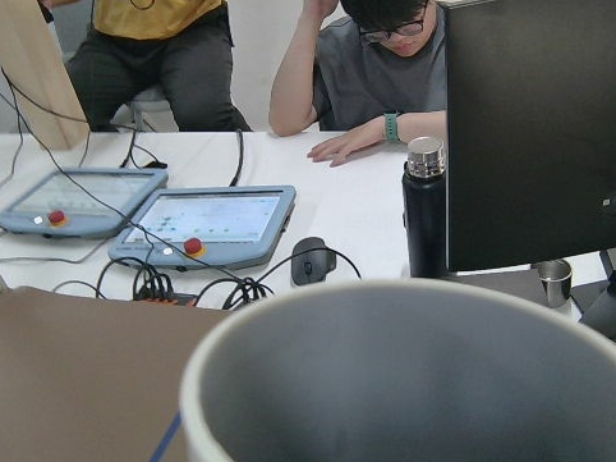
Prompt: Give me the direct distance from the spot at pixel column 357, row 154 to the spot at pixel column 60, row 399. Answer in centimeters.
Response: 77.3 cm.

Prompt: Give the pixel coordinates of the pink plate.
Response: I can't answer that: there isn't a pink plate in the photo.

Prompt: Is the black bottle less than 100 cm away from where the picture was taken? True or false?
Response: True.

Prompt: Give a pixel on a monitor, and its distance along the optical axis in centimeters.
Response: column 597, row 123, 57.7 cm

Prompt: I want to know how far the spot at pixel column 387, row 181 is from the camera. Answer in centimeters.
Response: 114.4 cm.

